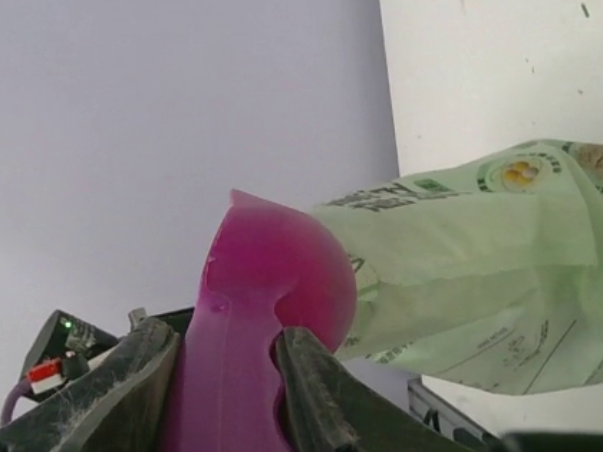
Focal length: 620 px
What's the camera's distance to the spot at pixel <454, 53>? Use a full sentence. Answer: The distance from the camera to the spot at pixel <454, 53> is 25.7 inches.
Compute the depth of the spot at pixel <328, 273> in camera coordinates. Use a full sentence. Answer: Looking through the camera, the spot at pixel <328, 273> is about 7.1 inches away.
what depth is the spot at pixel <204, 85> at
Use a full sentence. Answer: The spot at pixel <204, 85> is at a depth of 34.9 inches.
The spot at pixel <236, 182> is how far from the camera? Use a full sentence. Answer: In camera coordinates, the spot at pixel <236, 182> has a depth of 35.0 inches.
Is the spot at pixel <517, 281> nearer than 7.4 inches to the camera or not? Answer: no
What's the straight distance from the spot at pixel <204, 85> over to the spot at pixel <517, 281>? Use a full sentence. Answer: Going straight from the spot at pixel <204, 85> to the spot at pixel <517, 281> covers 26.9 inches.
how far the spot at pixel <328, 273> from the spot at pixel <236, 182>
Use a full sentence. Answer: Measured in 3D, the distance from the spot at pixel <328, 273> to the spot at pixel <236, 182> is 28.3 inches.
From where this photo was taken, how far away is the spot at pixel <274, 383>? Tell me briefly. Answer: The spot at pixel <274, 383> sits 4.4 inches from the camera.
